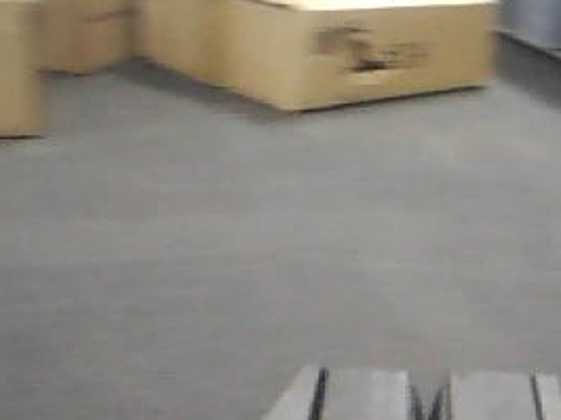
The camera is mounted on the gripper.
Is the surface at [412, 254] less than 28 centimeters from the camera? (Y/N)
N
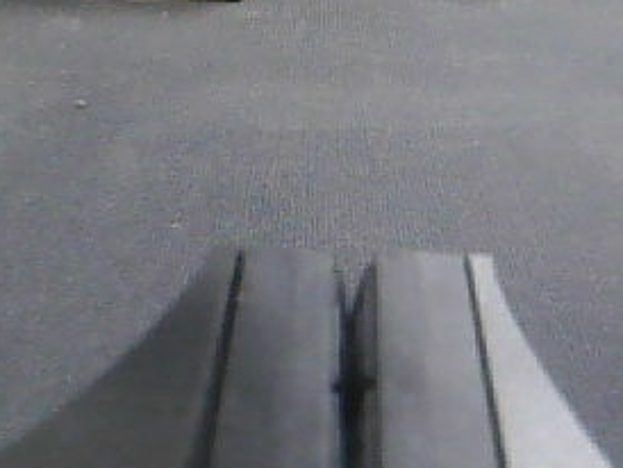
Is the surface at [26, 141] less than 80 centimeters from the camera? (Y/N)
Y
